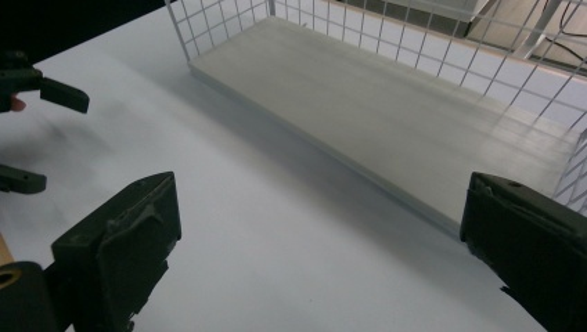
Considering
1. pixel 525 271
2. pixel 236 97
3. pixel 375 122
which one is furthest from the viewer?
pixel 236 97

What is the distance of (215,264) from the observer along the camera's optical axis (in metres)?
0.231

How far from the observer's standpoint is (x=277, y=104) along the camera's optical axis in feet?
1.030

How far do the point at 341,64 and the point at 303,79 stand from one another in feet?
0.167

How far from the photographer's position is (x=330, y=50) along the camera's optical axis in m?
0.369

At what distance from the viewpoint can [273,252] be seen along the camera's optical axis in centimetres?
23.3

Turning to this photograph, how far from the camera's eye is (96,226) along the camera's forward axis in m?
0.062

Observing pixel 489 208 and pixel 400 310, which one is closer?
pixel 489 208

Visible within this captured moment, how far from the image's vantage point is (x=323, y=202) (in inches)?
10.10

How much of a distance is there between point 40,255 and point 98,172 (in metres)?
0.085

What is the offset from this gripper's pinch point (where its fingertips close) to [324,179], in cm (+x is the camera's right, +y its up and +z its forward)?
(2.0, -0.6, 15.9)

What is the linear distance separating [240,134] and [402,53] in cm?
23.3

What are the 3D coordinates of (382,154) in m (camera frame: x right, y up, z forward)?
(0.079, 0.010, 0.264)

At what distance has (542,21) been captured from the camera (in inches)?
49.76

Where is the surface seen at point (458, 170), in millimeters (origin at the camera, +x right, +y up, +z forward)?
(137, -4, 248)

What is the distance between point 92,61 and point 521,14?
6.482ft

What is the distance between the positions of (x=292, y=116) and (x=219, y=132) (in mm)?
80

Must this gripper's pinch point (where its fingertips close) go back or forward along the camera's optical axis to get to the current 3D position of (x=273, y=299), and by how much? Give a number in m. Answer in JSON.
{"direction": "forward", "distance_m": 0.100}

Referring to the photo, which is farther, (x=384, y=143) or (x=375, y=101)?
(x=375, y=101)

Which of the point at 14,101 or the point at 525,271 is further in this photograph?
the point at 14,101

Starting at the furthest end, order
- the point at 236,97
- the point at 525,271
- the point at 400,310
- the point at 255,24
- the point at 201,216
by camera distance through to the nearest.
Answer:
the point at 255,24 → the point at 236,97 → the point at 201,216 → the point at 400,310 → the point at 525,271

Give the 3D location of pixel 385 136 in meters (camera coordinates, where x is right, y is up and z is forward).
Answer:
(0.085, 0.027, 0.277)

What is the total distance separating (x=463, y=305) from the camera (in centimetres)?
20.1

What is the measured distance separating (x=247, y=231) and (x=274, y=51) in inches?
9.28

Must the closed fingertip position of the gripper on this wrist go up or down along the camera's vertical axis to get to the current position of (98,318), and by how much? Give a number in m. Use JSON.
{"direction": "down", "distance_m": 0.024}

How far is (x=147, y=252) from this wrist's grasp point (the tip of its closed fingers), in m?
0.061

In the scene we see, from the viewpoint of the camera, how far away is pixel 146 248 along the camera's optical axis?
0.072 meters
